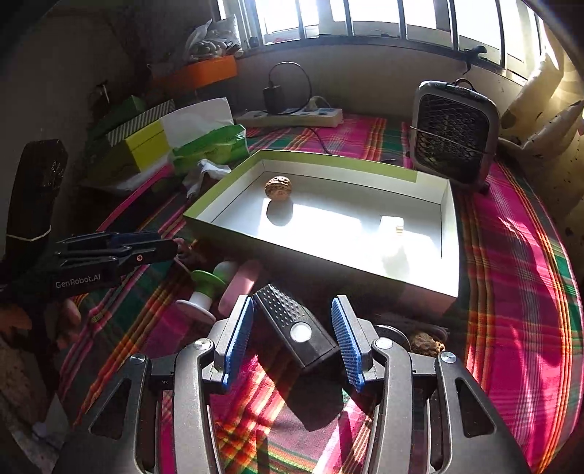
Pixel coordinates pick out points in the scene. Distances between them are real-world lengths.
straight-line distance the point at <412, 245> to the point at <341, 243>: 66 mm
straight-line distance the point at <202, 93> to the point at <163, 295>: 594 mm
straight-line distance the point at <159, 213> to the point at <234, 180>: 131 mm
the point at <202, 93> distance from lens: 505 mm
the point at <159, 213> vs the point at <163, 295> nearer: the point at <163, 295>
